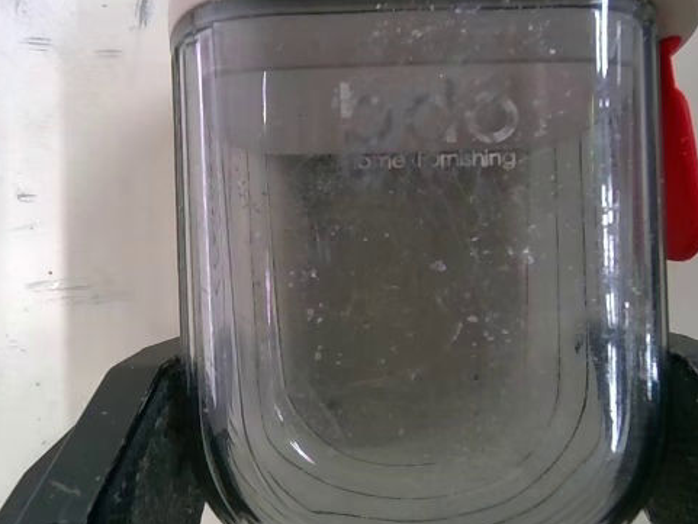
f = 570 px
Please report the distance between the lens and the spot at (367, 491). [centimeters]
7.6 cm
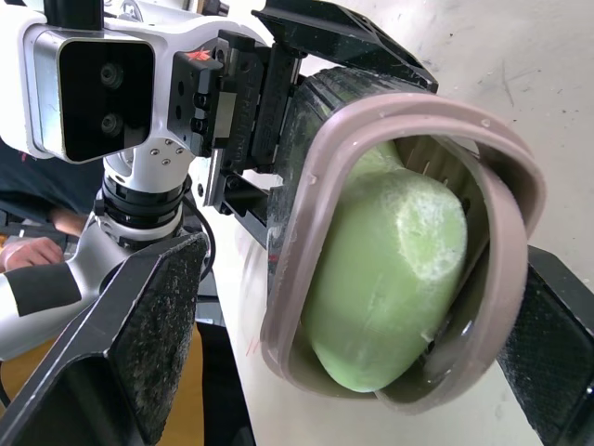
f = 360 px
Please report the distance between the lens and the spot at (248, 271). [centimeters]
32.2 cm
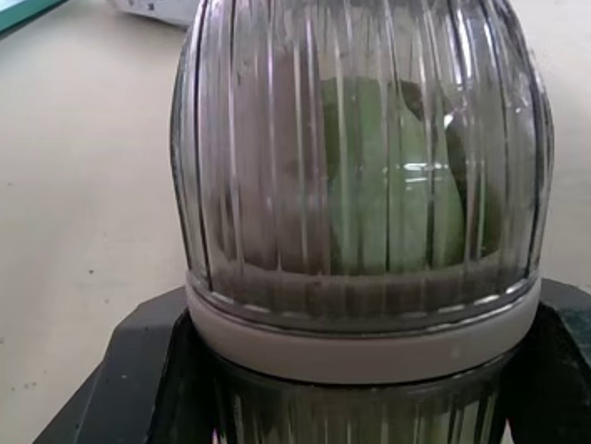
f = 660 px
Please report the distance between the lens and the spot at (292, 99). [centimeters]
6.5 cm
